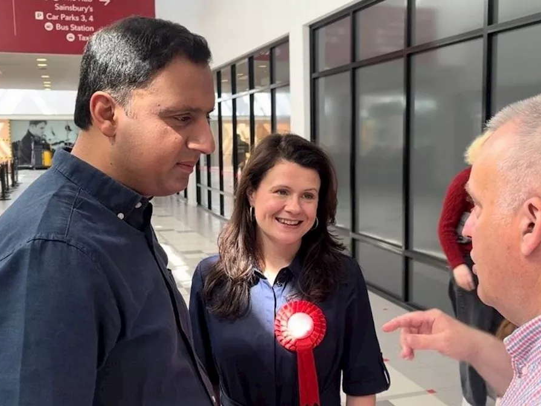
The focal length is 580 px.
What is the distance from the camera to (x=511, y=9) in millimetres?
3747

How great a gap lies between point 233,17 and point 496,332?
26.0 ft

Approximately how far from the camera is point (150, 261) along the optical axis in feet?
3.46

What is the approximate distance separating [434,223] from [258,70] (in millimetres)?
4992

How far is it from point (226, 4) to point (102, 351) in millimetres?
9410

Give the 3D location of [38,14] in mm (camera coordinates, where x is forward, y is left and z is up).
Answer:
(9076, 3568, 2897)

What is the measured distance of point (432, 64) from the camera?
4540mm

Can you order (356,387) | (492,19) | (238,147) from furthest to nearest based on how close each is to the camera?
(238,147), (492,19), (356,387)

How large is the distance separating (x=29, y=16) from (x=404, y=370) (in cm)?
812

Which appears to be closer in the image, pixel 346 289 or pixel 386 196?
pixel 346 289

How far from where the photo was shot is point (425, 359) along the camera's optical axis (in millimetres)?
3812

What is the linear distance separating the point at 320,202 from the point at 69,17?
8.51 metres

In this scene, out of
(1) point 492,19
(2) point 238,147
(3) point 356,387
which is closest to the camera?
(3) point 356,387

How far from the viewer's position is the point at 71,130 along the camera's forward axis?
2915cm

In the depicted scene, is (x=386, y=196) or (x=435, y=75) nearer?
(x=435, y=75)

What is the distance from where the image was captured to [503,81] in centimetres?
381

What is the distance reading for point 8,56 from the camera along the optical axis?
10951 mm

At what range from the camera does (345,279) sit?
5.46 ft

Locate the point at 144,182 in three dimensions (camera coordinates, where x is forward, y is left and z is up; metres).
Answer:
(1.05, 0.23, 0.04)

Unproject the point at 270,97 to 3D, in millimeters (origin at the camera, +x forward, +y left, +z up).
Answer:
(8261, -7, 1509)

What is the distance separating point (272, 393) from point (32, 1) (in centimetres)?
901

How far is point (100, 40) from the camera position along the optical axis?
1.02 metres
